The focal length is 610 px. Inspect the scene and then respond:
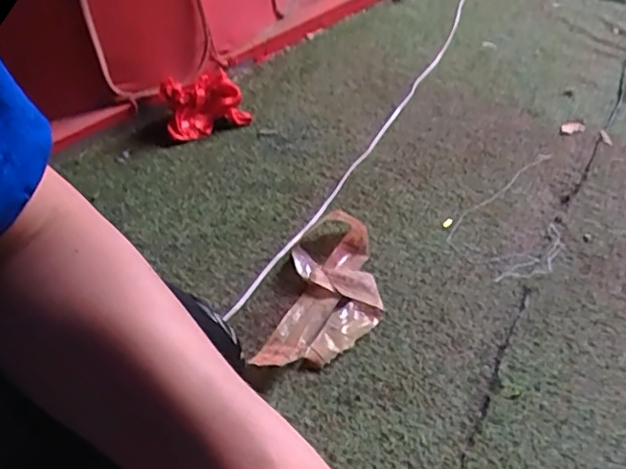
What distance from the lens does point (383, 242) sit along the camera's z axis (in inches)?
42.44

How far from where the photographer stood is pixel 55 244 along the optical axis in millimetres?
279

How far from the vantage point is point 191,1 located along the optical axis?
141.4 cm

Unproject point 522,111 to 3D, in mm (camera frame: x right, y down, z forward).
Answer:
(472, -278, 1374)

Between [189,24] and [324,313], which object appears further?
[189,24]

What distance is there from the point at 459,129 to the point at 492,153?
0.117 meters

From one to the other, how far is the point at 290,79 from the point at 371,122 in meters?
0.308

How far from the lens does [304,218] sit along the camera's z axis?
3.708 ft

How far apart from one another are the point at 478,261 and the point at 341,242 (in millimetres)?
236

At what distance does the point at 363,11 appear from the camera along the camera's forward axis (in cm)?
191.0

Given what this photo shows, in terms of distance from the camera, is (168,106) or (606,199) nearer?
(606,199)

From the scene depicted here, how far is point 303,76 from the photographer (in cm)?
157.1

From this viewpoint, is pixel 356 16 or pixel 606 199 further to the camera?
pixel 356 16

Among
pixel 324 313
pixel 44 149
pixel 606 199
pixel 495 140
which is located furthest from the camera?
pixel 495 140

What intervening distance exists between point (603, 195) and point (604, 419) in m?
0.491

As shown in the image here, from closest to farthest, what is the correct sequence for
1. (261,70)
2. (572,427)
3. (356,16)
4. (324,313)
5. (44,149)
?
(44,149), (572,427), (324,313), (261,70), (356,16)

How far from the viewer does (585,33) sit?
1668mm

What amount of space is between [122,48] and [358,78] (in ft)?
1.944

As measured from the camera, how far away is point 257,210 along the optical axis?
1147mm

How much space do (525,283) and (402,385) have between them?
29.2 cm

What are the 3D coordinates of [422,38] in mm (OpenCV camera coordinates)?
(314, -561, 1743)

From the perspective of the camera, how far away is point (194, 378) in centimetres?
23.8

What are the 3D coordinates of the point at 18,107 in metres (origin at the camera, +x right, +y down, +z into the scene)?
(-0.137, -0.059, 0.282)
